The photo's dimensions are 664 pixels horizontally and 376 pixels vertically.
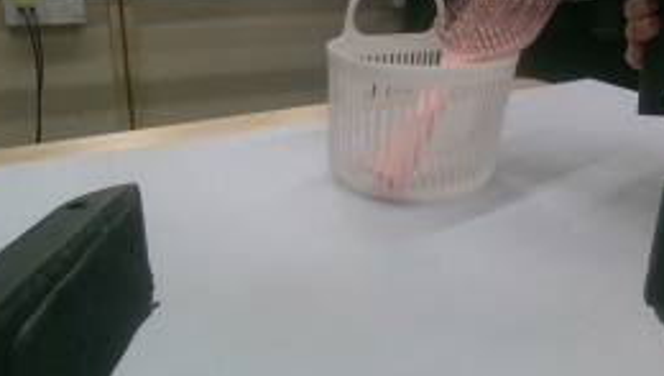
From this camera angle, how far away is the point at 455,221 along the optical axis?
0.35 metres

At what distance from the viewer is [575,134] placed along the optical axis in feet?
1.66

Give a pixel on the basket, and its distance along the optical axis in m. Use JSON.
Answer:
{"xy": [420, 113], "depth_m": 0.334}

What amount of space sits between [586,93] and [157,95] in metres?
1.21

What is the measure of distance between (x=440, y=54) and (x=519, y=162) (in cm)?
10.7

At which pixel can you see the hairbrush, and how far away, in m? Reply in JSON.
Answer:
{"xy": [483, 6], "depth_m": 0.373}

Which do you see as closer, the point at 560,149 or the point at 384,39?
the point at 384,39

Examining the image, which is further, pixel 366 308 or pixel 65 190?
pixel 65 190

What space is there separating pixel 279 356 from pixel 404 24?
152.8cm

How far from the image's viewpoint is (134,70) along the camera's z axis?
1.47 meters

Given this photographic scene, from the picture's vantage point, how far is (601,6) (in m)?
0.35

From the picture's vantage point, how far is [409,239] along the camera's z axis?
0.33 m

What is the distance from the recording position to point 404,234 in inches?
13.12

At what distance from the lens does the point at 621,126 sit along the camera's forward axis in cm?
53.2

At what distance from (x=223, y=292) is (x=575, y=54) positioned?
1.32m

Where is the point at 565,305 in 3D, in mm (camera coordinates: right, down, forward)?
(117, 59, 276)

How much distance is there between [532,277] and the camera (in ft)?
0.97

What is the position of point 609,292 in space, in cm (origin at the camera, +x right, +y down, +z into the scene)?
(14.5, 5.5, 28.8)

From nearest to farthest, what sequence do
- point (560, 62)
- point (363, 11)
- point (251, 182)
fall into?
point (251, 182) → point (560, 62) → point (363, 11)
